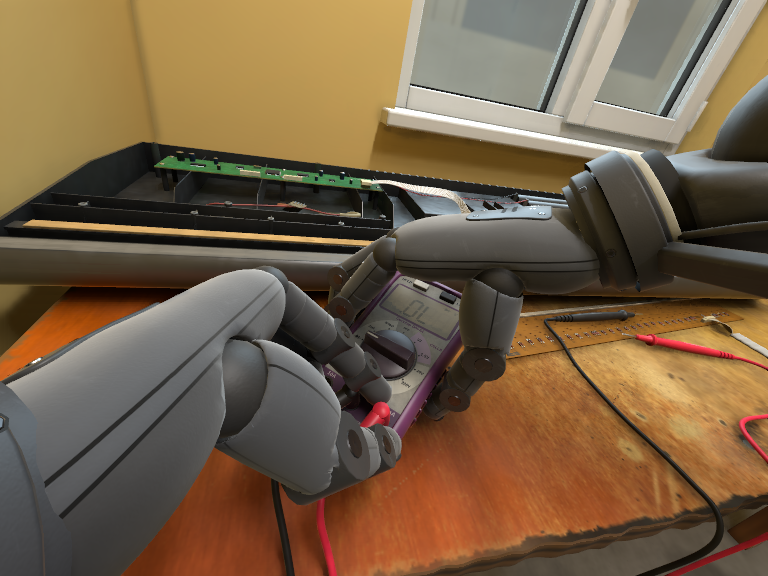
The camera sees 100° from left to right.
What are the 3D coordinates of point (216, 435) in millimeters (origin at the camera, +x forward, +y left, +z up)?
(68, 35, -31)

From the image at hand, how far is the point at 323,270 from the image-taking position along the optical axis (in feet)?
0.961

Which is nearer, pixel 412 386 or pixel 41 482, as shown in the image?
pixel 41 482

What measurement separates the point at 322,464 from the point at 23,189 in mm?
448

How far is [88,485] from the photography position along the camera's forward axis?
4.6 centimetres

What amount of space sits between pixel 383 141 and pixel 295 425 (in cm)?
76.4

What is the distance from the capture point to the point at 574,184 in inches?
5.76

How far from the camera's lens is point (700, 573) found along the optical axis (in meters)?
0.869

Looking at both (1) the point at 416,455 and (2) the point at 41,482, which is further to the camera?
(1) the point at 416,455

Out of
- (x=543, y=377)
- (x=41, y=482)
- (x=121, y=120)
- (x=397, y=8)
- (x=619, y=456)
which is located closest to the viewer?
(x=41, y=482)

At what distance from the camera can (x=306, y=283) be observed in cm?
29.4

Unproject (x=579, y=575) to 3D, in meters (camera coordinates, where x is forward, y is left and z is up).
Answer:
(0.818, -0.494, -0.726)

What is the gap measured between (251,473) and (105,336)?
146 millimetres

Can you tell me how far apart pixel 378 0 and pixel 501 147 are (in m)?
0.417

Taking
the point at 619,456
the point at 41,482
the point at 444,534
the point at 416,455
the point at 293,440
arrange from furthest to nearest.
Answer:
1. the point at 619,456
2. the point at 416,455
3. the point at 444,534
4. the point at 293,440
5. the point at 41,482

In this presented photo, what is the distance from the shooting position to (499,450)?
0.217 m

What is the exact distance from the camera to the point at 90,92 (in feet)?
1.433

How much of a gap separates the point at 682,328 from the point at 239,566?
0.507 meters

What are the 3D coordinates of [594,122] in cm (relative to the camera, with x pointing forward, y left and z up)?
(90.9, -59.0, 46.4)

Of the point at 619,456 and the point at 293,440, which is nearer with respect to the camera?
the point at 293,440

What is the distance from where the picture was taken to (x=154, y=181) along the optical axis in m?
0.487

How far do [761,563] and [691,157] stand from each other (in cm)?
147.5

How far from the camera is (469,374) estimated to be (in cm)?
17.9
